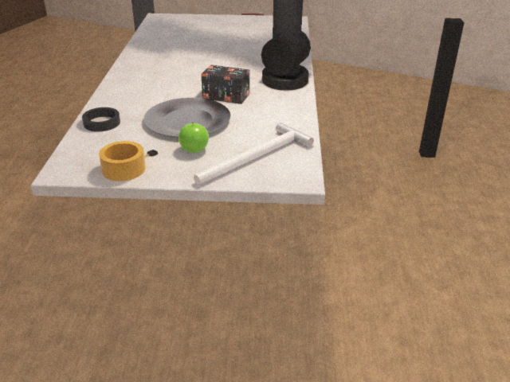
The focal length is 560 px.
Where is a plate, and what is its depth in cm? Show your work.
Position in the image: (185, 113)
Edge pixels: (144, 121), (229, 111)
Size in the image = sqrt((229 - 144)**2 + (121 - 111)**2) = 86 px
Actual size ~ 23.0 cm
Depth = focal length * actual size / size in the image = 560 * 23.0 / 86 = 149.8 cm
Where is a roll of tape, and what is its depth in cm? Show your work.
Position in the image: (125, 166)
Edge pixels: (100, 164), (143, 157)
Size in the image = sqrt((143 - 100)**2 + (164 - 157)**2) = 44 px
Actual size ~ 9.7 cm
Depth = focal length * actual size / size in the image = 560 * 9.7 / 44 = 123.5 cm
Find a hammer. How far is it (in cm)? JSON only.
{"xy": [255, 152], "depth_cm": 133.5}
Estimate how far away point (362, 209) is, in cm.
266.0
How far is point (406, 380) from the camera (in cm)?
186.3
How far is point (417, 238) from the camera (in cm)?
248.4
